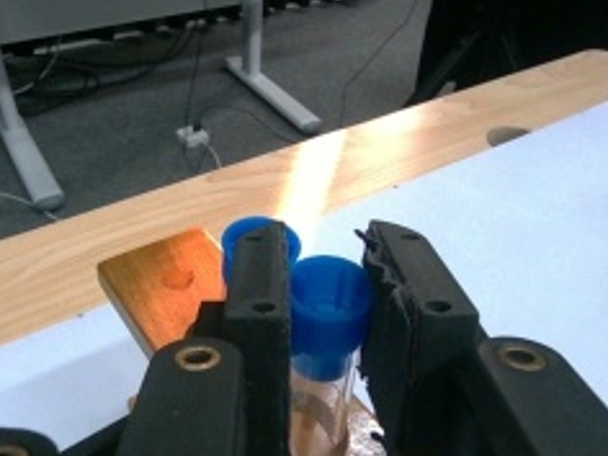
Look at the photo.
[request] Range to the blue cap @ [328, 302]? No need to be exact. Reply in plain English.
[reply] 4 inches.
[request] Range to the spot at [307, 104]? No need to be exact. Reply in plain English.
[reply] 69 inches.
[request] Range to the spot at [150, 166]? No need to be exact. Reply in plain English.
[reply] 57 inches.
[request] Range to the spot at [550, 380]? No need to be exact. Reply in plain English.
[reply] 3 inches.
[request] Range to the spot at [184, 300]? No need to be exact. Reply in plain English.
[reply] 6 inches.
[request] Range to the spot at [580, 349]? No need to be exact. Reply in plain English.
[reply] 10 inches.
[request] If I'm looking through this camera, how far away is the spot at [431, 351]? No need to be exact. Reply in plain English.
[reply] About 3 inches.
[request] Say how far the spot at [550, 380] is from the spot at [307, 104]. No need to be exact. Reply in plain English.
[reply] Straight line: 68 inches.
